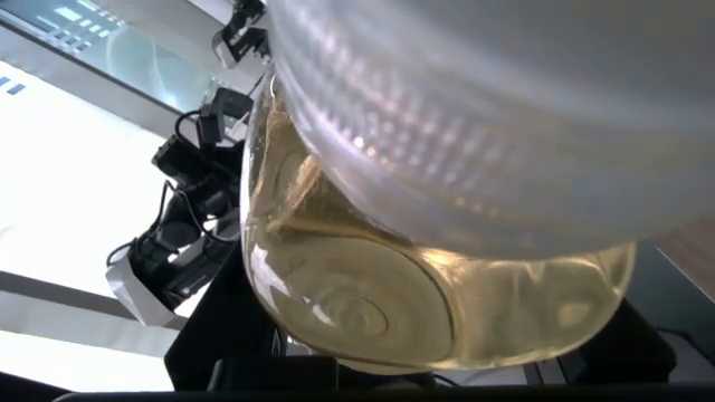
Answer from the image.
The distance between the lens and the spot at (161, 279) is 0.62 m.
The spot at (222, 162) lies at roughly 0.52 m from the camera.
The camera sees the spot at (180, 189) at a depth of 0.53 m.
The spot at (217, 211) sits 0.56 m from the camera.
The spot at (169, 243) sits 0.57 m from the camera.
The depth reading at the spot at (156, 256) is 0.60 m.
